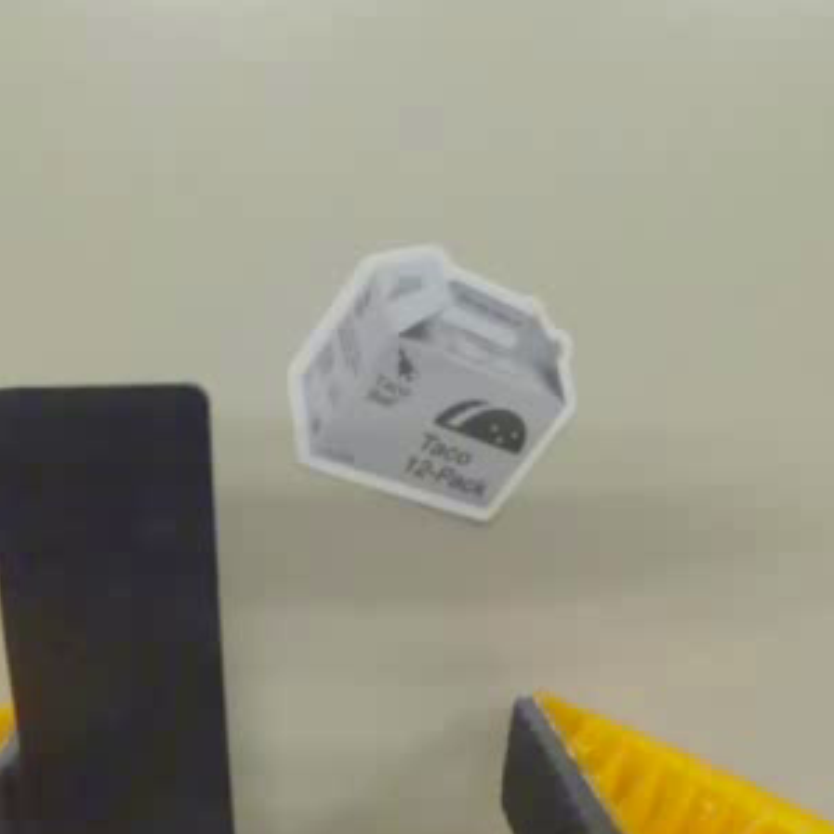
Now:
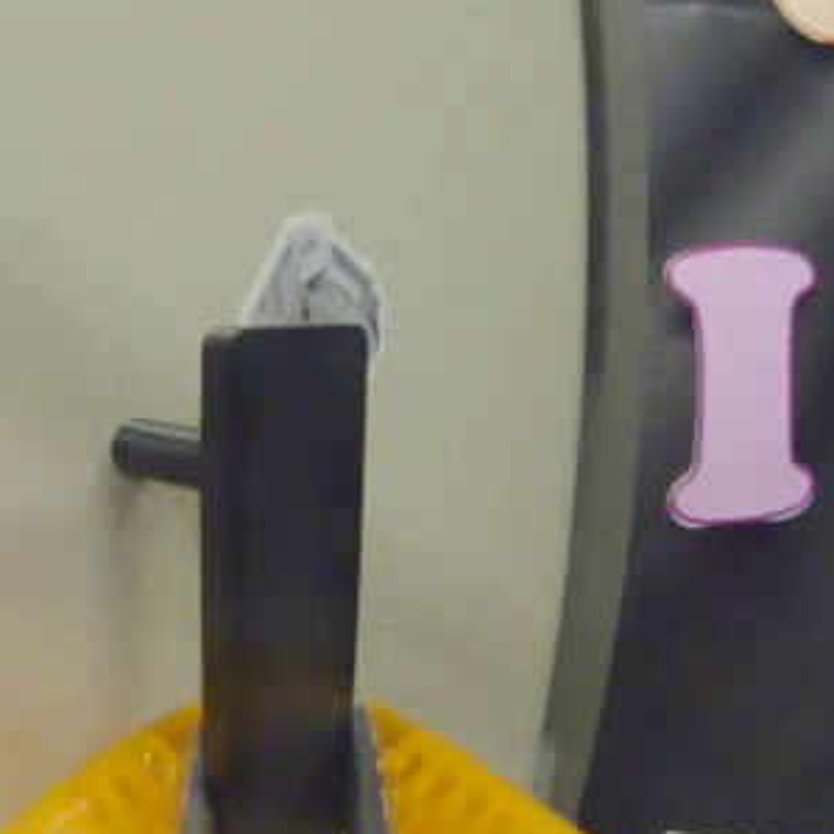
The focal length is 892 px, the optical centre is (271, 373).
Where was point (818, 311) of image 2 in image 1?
out of view
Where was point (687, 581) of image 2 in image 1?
hidden
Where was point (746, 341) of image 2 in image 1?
hidden
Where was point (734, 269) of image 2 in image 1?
hidden
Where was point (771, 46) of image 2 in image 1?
hidden
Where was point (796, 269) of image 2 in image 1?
out of view
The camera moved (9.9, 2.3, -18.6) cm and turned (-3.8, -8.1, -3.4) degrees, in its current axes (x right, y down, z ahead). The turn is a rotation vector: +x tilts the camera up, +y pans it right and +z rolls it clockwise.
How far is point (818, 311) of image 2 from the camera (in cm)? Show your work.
Same point in image 1: out of view, so can't triangulate
Depth by eye ≈ 80.8 cm
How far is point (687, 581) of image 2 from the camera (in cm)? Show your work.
Same point in image 1: hidden, so can't triangulate
Depth by eye ≈ 86.6 cm
